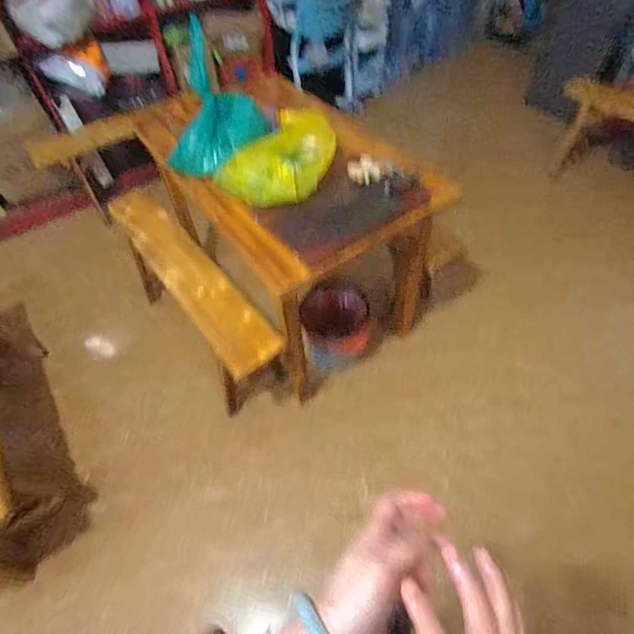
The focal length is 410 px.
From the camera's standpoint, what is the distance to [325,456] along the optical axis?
134.8cm

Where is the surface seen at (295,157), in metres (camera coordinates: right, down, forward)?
(-0.057, -0.421, 1.071)

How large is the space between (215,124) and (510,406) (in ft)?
4.278

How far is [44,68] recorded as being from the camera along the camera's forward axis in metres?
1.670

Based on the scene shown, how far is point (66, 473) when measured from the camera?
1237 millimetres

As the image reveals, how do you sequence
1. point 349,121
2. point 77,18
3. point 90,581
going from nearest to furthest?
point 90,581, point 77,18, point 349,121

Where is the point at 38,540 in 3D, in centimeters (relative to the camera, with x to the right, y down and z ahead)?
(-78.6, 62.9, 114.3)

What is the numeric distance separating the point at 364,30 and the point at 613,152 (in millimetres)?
1460

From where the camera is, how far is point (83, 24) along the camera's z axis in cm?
169.8

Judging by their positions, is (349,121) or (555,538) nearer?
(555,538)

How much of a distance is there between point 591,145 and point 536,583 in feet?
6.336

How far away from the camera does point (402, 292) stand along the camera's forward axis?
1462 millimetres

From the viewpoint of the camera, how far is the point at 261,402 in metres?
1.418

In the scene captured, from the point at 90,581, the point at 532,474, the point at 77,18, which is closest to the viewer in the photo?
the point at 90,581

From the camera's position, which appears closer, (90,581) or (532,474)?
(90,581)

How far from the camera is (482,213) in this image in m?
2.100

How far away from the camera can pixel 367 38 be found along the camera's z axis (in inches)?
90.86

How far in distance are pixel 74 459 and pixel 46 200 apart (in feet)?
4.063

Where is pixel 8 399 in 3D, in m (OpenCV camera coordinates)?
(-0.904, 0.241, 1.188)

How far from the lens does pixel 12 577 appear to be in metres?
1.099

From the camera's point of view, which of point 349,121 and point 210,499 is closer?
point 210,499

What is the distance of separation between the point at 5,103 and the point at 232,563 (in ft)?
6.833

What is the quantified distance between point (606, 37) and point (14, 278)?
308.8 centimetres
